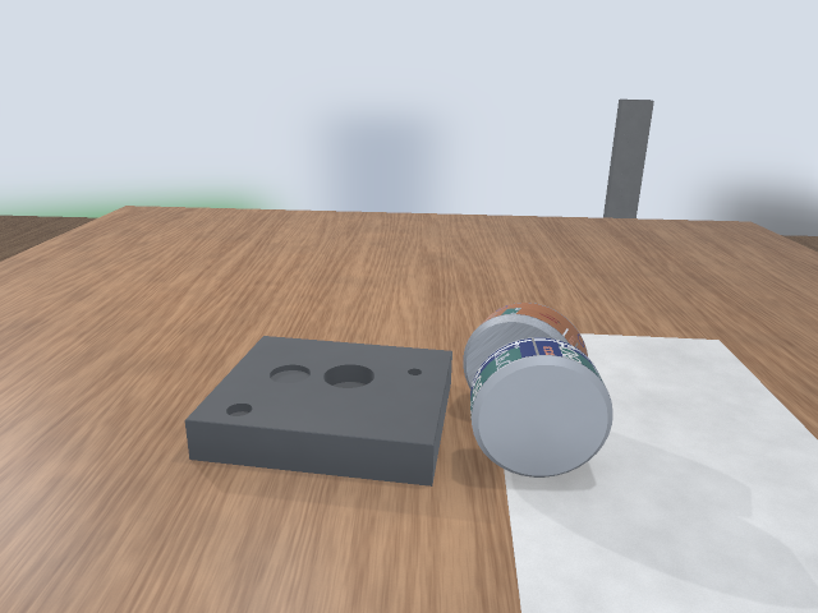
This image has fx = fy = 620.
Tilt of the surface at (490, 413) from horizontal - 90°
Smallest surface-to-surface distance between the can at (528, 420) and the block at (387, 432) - 2.0 cm
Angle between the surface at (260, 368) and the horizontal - 0°
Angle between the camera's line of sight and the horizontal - 21°
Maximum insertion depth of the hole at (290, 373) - 0.5 cm
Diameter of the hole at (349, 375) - 3.7 cm
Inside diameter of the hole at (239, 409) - 1.7 cm
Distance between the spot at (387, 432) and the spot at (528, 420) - 8.6 cm
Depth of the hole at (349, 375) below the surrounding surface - 1.5 cm
